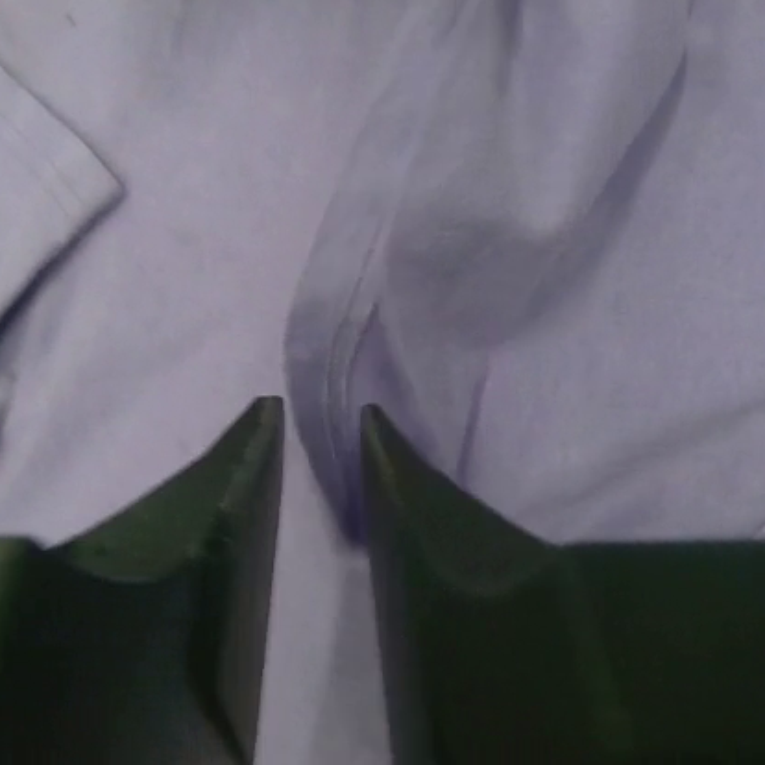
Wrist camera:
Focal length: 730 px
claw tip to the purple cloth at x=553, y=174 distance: 77 mm
